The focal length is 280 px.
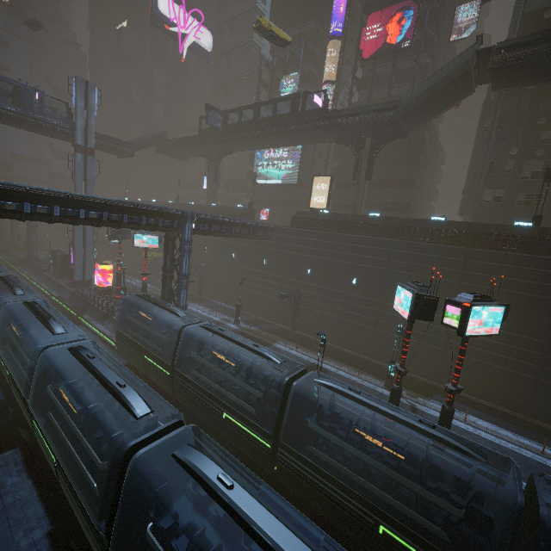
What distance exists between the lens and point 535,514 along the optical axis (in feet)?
25.7

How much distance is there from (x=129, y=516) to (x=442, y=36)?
53.7 metres

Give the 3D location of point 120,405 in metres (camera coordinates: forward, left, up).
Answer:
(10.92, 6.16, -5.17)

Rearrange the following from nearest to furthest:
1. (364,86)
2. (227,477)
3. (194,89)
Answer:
(227,477)
(364,86)
(194,89)

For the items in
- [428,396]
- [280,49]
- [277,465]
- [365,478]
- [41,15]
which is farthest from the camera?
[41,15]

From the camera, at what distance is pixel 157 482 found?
8.32 m

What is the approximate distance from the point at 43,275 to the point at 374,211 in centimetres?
5203

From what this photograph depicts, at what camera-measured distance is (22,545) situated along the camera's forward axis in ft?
30.2

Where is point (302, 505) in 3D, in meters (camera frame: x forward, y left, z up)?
(12.89, -1.27, -10.78)

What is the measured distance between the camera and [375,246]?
88.7 ft

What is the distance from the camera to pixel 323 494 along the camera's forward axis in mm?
11266

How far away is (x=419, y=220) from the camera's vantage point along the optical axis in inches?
993

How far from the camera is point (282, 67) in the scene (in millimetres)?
46062

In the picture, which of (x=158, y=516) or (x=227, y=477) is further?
(x=158, y=516)

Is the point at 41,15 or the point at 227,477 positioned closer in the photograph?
the point at 227,477

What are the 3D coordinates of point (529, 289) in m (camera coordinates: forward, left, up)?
(20.28, -18.67, -1.05)

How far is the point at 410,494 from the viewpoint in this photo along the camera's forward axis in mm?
11391

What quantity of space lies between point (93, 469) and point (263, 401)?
8.22 metres

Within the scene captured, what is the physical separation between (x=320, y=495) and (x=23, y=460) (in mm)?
13106

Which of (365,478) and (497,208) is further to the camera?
(497,208)

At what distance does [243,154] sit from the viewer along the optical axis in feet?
187

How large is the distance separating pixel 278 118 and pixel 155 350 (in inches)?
1170

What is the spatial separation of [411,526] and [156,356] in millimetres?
15957
